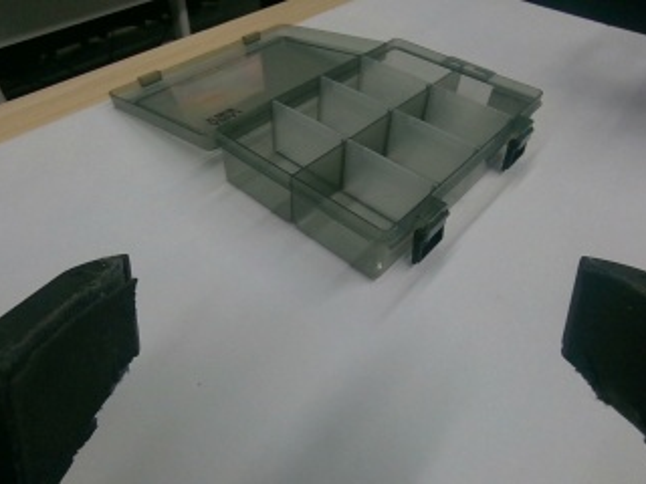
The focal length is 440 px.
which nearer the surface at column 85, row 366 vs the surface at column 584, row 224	surface at column 85, row 366
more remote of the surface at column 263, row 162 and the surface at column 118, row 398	surface at column 263, row 162
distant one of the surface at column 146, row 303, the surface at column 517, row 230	surface at column 517, row 230
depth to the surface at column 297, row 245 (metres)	0.264
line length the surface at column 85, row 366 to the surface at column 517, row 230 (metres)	0.270
